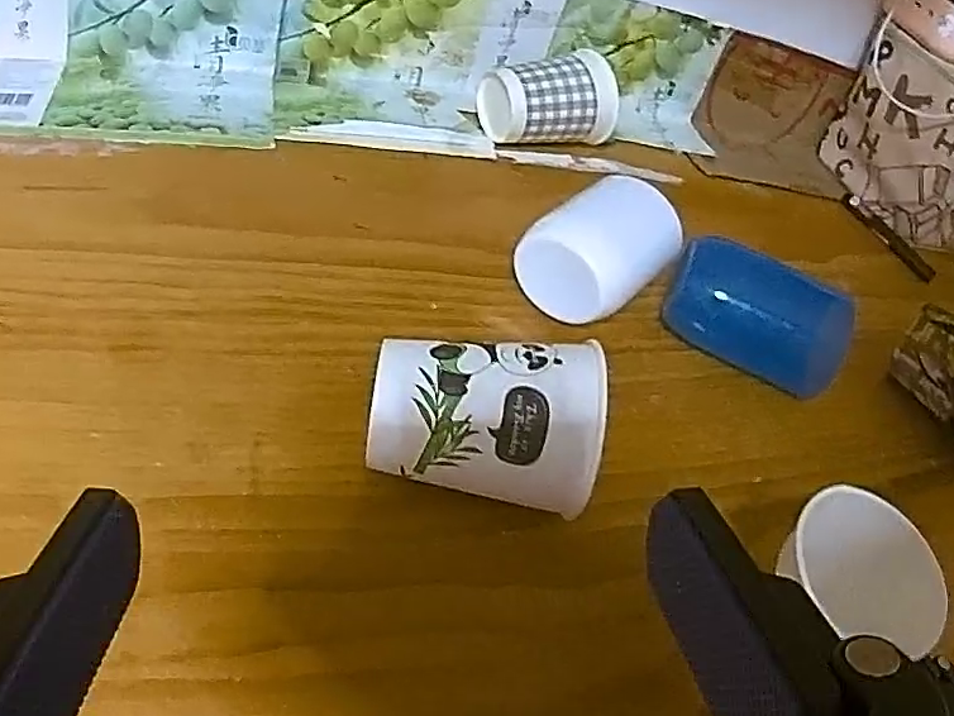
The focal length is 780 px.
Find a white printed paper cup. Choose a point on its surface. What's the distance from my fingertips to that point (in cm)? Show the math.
Where the fingertips would meet: pixel (383, 496), depth ≈ 13.1 cm
White printed paper cup: pixel (492, 420), depth ≈ 27.2 cm
Ahead = object depth - fingertip depth = 27.2 - 13.1 = 14.1 cm
Right of the fingertips ≈ 3.8 cm
Down from the fingertips ≈ 1.0 cm
Distance = √(ahead² + right² + down²) = √(14.1² + 3.8² + 1.0²) = 14.6 cm
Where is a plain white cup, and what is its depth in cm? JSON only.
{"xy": [872, 574], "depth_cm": 22.1}
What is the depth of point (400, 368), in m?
0.283
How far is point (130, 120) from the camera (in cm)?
47.0
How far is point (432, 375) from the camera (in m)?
0.281
